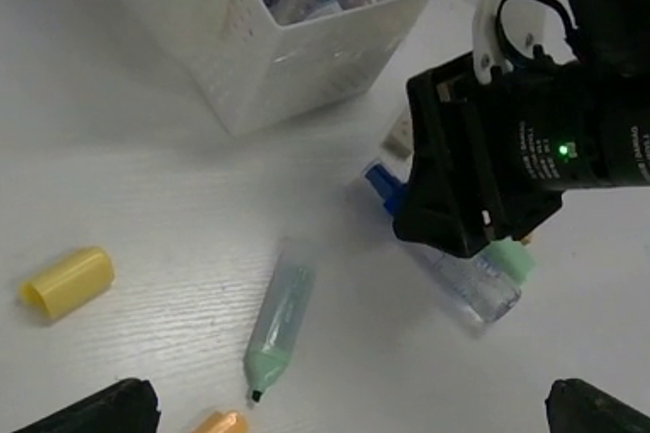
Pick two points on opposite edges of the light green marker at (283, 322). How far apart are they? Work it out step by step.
True span ~ 2.4 cm
Edges: (258, 314), (299, 328)
Apparent span = sqrt((299 - 258)**2 + (328 - 314)**2) = 43 px
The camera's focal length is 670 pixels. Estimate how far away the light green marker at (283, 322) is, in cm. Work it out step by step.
Depth = focal length * true span / apparent span = 670 * 2.4 / 43 = 37.4 cm
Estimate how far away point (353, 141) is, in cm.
45.5
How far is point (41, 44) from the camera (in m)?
0.382
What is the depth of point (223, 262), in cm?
38.6
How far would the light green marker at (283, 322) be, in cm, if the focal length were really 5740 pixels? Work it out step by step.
Depth = focal length * true span / apparent span = 5740 * 2.4 / 43 = 320.4 cm
